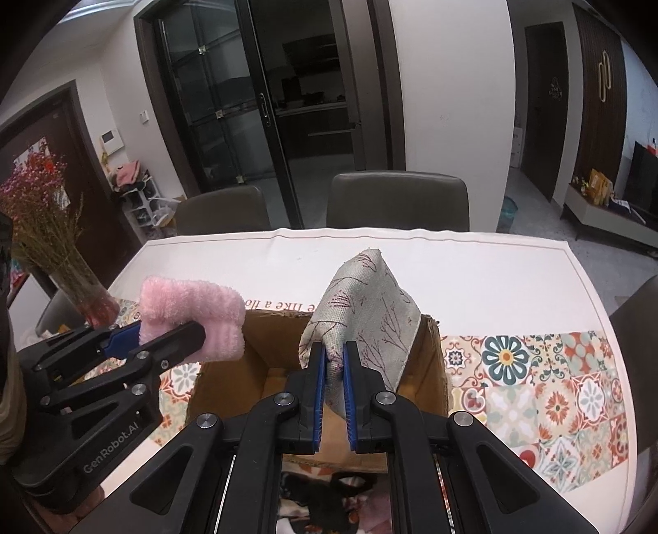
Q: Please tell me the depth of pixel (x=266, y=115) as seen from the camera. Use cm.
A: ~121.6 cm
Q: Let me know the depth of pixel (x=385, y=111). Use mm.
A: ~1117 mm
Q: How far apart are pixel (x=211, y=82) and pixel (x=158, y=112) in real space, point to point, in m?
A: ~0.464 m
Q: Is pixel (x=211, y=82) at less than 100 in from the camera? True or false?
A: true
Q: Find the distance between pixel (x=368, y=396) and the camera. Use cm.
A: ~8.1 cm
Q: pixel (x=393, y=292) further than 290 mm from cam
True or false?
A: false
